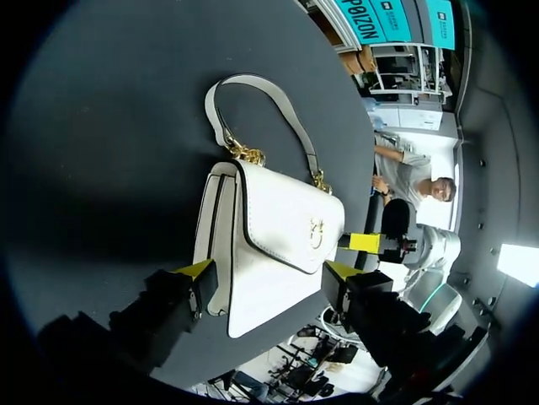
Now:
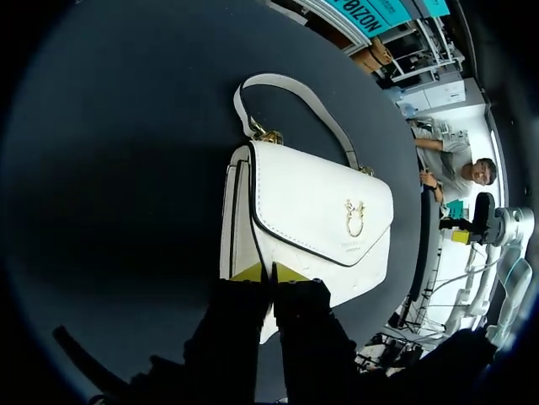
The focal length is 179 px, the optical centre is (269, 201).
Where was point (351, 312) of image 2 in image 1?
hidden
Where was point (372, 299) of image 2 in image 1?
hidden
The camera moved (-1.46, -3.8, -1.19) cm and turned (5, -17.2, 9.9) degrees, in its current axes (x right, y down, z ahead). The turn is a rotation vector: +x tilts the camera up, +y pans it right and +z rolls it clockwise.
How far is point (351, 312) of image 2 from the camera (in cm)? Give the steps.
Same point in image 1: hidden, so can't triangulate
Estimated depth ≈ 23.9 cm
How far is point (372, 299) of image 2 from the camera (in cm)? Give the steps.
Same point in image 1: hidden, so can't triangulate
Estimated depth ≈ 27.9 cm
